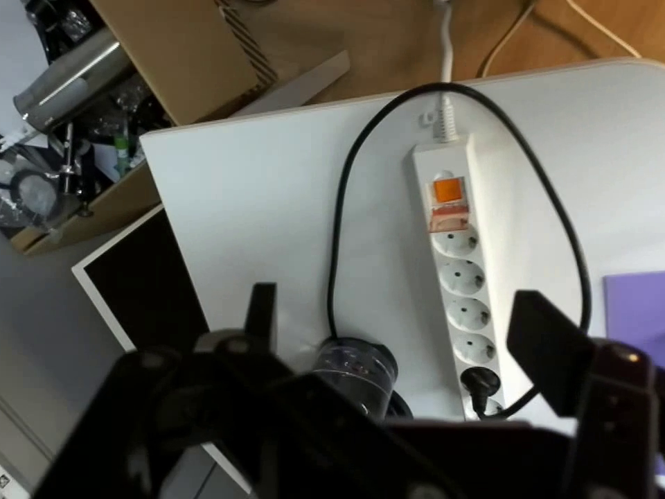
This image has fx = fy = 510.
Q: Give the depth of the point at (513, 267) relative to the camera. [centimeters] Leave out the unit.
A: 50.8
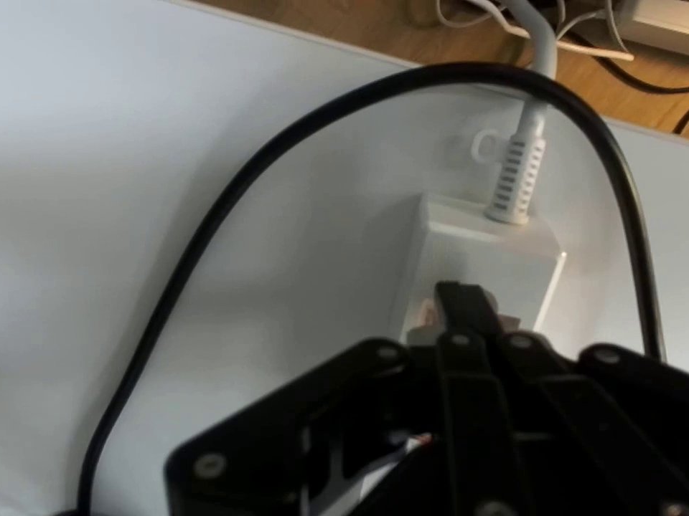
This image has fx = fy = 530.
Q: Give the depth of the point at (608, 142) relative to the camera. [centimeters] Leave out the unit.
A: 17.2
